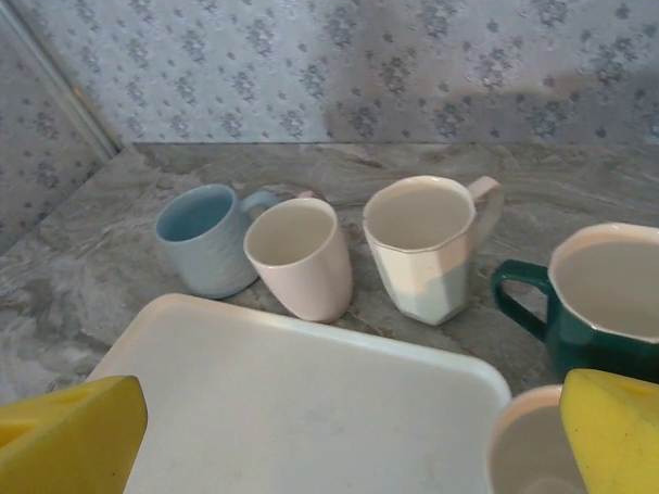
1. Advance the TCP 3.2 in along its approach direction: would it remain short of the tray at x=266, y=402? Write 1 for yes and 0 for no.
1
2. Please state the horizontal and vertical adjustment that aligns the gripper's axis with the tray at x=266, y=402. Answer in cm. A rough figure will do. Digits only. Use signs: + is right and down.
-7, 21
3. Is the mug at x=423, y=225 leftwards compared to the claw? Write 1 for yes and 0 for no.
0
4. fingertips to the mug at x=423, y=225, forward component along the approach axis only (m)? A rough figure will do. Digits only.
0.25
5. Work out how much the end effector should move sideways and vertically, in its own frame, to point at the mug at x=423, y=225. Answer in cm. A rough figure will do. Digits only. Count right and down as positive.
6, 7
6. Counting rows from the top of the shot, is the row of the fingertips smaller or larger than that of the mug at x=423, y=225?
larger
